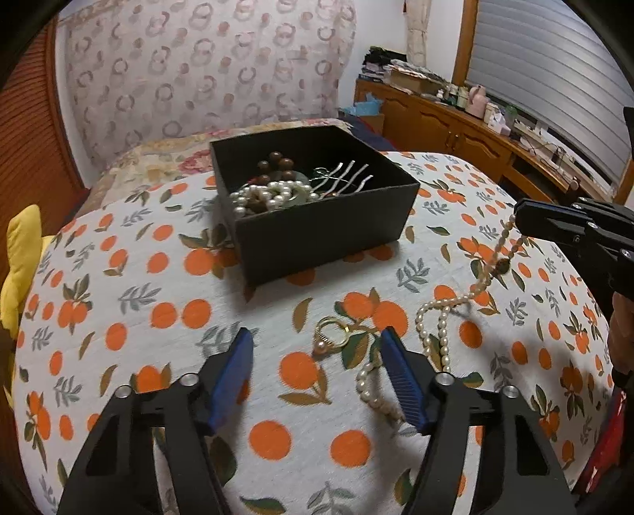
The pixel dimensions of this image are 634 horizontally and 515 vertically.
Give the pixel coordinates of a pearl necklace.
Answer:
(440, 321)

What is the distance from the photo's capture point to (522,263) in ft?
0.66

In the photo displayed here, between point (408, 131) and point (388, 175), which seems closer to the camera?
point (388, 175)

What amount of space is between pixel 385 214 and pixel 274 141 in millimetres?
128

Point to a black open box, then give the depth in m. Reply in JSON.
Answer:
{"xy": [329, 230], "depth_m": 0.148}

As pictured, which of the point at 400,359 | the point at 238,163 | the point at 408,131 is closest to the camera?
the point at 400,359

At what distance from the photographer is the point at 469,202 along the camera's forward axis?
0.26 metres

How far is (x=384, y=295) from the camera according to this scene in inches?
6.36

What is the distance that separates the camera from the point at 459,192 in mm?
275

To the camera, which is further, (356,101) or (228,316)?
(356,101)

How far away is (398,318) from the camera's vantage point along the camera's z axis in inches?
5.93

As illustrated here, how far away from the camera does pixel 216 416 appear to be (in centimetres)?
6.4

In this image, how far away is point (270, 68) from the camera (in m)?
1.39

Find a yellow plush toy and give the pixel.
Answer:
(20,254)

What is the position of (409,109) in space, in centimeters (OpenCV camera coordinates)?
(65.9, -113.4, 136.9)

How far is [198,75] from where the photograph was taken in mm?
1201

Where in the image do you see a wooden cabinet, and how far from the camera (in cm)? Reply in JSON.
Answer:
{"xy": [468, 139], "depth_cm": 107.4}

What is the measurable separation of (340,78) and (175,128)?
56.38 inches

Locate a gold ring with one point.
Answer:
(331, 337)

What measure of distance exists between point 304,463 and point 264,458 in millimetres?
20

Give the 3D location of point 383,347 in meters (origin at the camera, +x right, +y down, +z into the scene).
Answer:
(0.032, 0.038, 0.112)

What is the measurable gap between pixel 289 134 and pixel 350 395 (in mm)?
220
